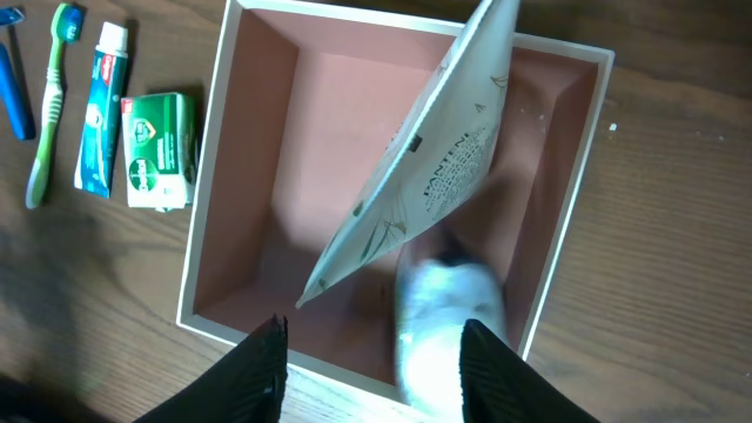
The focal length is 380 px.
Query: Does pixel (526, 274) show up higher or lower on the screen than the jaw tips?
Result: Higher.
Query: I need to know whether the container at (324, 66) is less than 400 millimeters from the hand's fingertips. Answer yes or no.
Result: Yes.
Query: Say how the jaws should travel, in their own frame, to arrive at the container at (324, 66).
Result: Left by 37 millimeters, up by 51 millimeters and forward by 231 millimeters.
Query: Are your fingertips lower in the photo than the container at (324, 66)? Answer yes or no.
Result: Yes.
